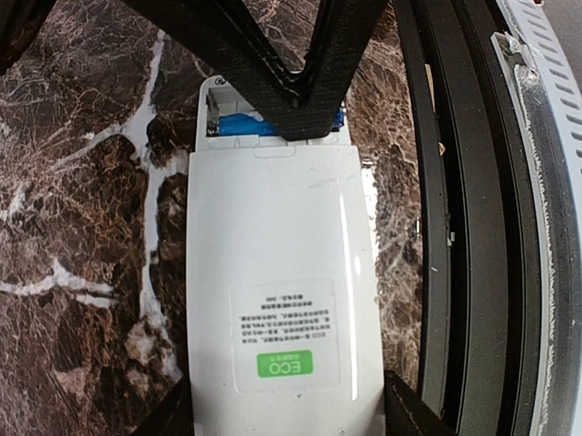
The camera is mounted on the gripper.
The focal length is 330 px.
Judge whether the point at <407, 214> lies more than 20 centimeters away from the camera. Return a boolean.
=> false
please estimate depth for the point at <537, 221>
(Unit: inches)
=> The camera is 4.5 inches from the point at <537, 221>.
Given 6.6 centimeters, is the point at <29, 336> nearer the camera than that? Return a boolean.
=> false
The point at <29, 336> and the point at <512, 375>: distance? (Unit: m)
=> Just about 0.194 meters.
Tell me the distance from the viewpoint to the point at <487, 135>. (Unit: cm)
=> Estimated at 12.5 centimeters.
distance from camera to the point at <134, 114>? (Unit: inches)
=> Looks like 4.7 inches.
